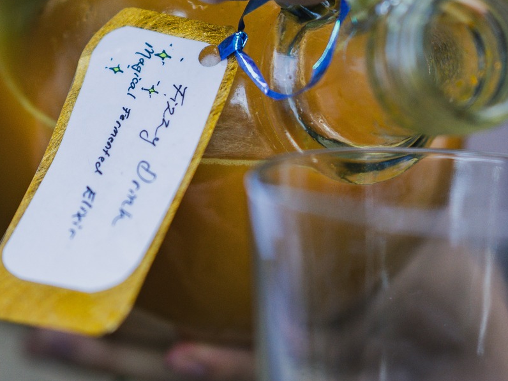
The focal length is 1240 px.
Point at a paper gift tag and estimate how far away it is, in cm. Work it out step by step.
Location: (110, 175)
Opposite edges: (34, 325), (186, 19)
Size in the image = √((186 - 34)² + (325 - 19)²) = 342 px
True size ≈ 8.2 cm
Distance = focal length × true size / size in the image = 1240 × 8.2 / 342 = 29.7 cm
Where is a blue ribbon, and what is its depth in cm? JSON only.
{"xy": [329, 52], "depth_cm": 29.4}
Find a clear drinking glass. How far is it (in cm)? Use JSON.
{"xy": [438, 298], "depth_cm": 27.9}
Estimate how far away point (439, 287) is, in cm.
27.7
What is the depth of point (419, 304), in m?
0.28
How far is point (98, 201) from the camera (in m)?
0.30
